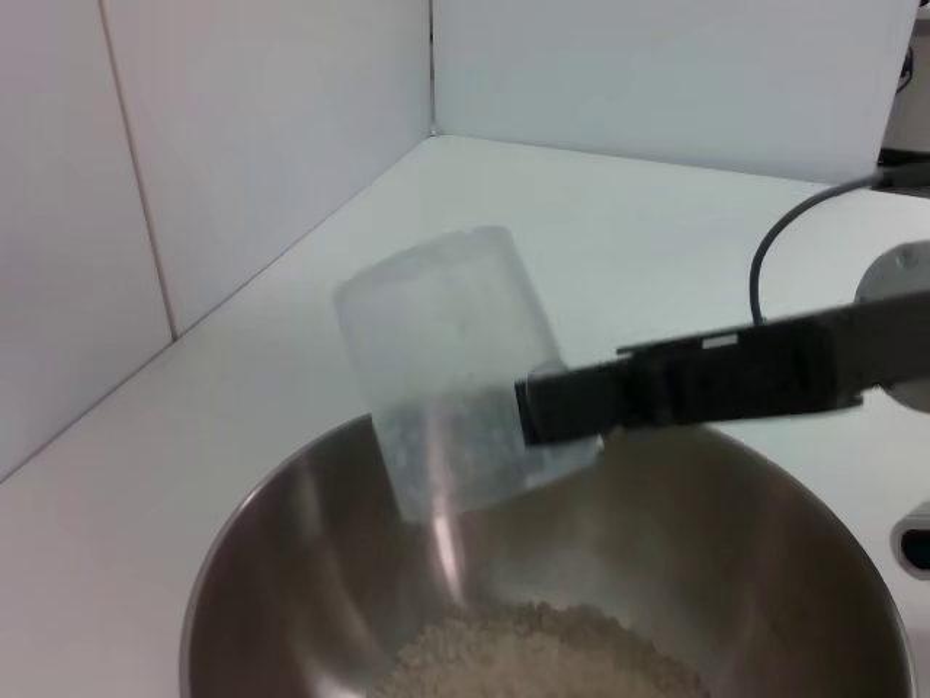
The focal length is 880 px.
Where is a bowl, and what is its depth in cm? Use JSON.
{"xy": [686, 537], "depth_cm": 35.7}
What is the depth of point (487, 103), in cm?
82.4
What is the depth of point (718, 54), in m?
0.728
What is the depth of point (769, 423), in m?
0.492
